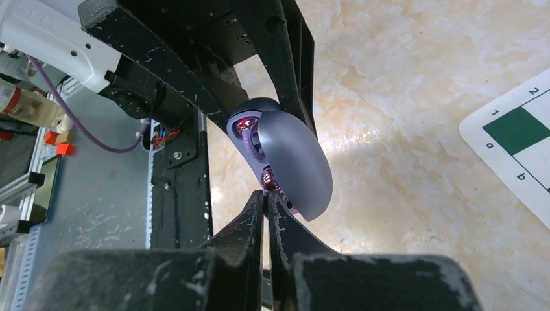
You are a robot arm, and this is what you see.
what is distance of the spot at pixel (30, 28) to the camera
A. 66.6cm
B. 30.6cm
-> B
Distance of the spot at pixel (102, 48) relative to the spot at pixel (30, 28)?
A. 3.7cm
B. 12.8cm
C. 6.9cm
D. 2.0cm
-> C
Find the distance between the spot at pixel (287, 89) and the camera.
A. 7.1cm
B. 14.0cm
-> B
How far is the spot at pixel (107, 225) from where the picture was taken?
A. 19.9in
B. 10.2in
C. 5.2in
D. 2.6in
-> A
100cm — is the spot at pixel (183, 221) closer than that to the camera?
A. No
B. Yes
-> B
